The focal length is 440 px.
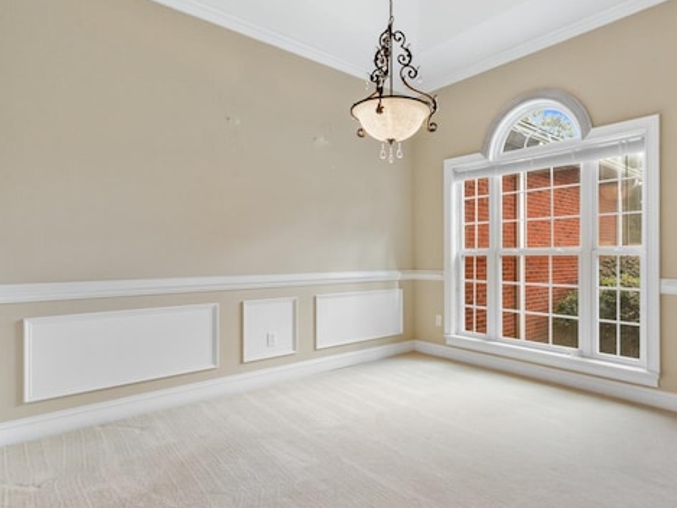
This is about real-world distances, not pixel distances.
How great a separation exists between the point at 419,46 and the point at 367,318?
2.63 m

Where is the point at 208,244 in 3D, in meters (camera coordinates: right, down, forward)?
(-0.97, -0.07, 3.48)

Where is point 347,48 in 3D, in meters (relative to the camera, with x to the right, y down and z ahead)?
(0.09, -1.87, 4.01)

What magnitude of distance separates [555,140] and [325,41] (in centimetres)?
218

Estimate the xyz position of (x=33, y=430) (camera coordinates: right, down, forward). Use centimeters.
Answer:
(-181, 106, 285)

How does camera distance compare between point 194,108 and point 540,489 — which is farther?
point 194,108

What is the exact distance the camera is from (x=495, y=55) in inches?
154

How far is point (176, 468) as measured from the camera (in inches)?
94.3

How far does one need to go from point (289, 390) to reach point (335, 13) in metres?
3.07

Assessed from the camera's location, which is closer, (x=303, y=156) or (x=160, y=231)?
(x=160, y=231)

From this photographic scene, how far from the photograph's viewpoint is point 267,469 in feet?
7.64

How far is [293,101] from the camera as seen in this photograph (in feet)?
12.9

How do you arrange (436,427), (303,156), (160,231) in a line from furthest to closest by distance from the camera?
(303,156), (160,231), (436,427)

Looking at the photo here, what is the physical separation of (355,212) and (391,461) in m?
2.53

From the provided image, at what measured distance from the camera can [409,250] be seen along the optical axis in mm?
4832

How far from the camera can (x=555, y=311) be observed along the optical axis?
3.65 meters

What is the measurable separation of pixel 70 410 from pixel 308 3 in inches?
130

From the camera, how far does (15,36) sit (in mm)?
2811

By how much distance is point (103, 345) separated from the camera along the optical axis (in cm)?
305

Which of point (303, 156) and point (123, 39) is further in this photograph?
point (303, 156)

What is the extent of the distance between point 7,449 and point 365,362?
2.71 metres

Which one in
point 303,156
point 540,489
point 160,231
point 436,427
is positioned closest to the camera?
point 540,489

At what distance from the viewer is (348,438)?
8.73ft
